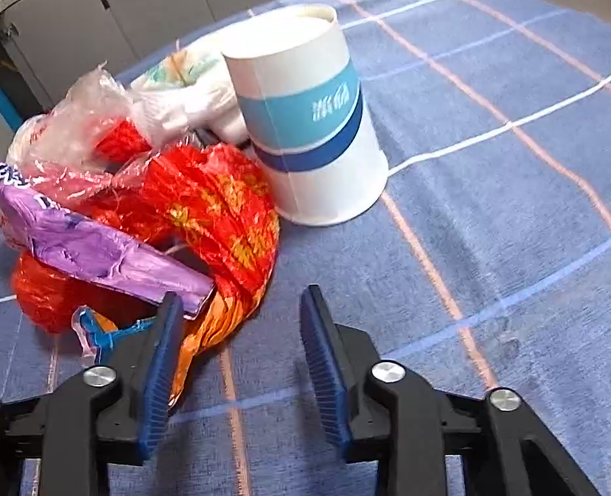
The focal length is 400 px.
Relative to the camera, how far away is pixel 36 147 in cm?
20.0

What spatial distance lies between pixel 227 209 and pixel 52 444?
4.73 inches

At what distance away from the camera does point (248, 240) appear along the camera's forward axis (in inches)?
6.45

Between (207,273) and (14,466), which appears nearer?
(14,466)

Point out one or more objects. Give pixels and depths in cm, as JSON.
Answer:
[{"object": "crumpled red plastic bag", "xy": [215, 215], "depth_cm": 16.0}, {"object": "blue checked tablecloth", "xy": [536, 261], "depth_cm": 14.8}, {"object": "small blue scrap", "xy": [98, 329], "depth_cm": 13.5}, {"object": "long purple foil wrapper", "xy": [85, 241], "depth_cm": 15.0}]

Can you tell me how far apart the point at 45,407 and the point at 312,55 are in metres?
0.143

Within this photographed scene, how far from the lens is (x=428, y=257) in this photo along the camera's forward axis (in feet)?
0.545

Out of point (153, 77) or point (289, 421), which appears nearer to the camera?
point (289, 421)

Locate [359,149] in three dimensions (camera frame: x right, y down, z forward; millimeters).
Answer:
(25, -43, 176)

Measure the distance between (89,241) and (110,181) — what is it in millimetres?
43

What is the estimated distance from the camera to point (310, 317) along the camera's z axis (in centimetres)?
11.2

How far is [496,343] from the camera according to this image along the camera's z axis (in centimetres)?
13.4

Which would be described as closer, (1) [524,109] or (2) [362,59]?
(1) [524,109]

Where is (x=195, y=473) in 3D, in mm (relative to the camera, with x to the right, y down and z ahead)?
(-36, 84, 127)

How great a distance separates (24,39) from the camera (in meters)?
1.226

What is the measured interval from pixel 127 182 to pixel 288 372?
11.3 cm

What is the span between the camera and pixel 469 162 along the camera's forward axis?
19.3 cm

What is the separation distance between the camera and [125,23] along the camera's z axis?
1356mm
